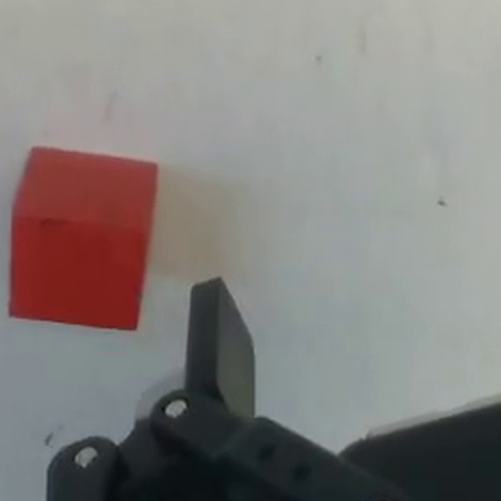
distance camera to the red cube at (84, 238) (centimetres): 42
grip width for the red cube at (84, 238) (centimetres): 5
